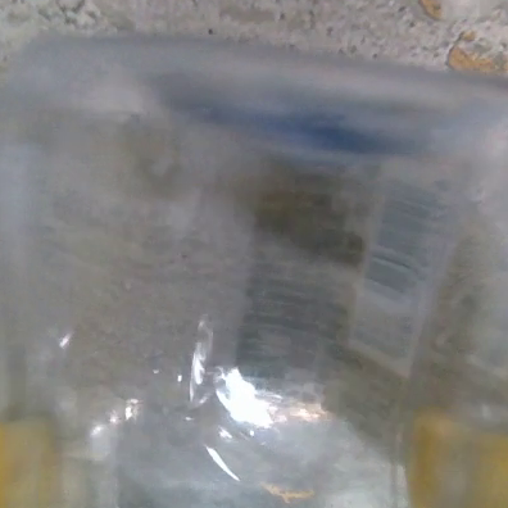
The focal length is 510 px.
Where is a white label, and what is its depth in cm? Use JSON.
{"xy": [413, 220], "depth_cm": 7.5}
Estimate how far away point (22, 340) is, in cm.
8.6
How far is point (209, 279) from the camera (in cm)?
8.2
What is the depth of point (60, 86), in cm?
7.2
